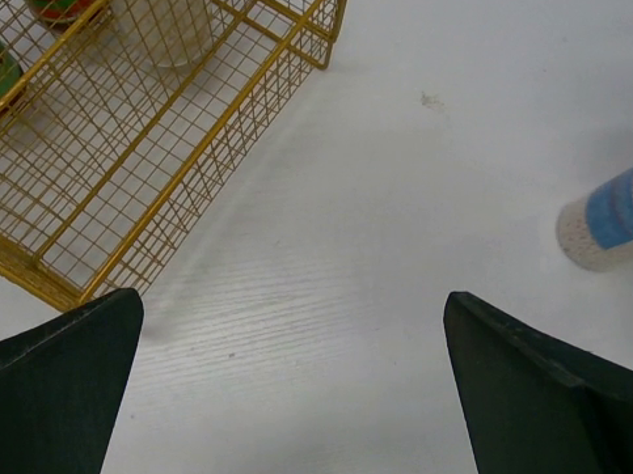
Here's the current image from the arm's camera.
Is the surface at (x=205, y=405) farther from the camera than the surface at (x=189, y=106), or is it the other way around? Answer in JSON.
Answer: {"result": "surface at (x=189, y=106)"}
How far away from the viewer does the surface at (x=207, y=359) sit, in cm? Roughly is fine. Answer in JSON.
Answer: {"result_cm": 34}
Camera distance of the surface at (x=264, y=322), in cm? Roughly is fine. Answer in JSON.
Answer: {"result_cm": 36}
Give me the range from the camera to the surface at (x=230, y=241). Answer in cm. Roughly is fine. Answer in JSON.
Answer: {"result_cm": 37}
